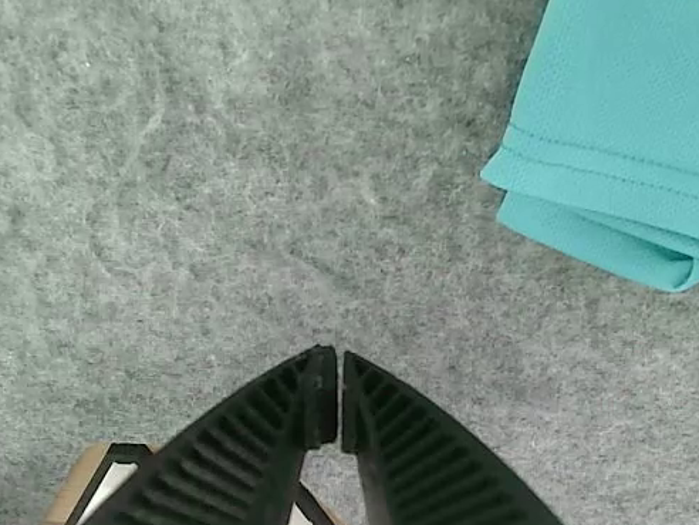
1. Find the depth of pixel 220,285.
22.7 cm
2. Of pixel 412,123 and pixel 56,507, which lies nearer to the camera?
pixel 412,123
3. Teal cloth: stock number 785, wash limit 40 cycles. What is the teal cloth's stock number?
The teal cloth's stock number is 785.
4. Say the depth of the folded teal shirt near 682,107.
16.8 cm
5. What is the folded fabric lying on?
A gray, felt-like surface
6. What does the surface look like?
It is a mottled gray, felt-like surface.
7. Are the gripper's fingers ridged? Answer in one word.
Yes
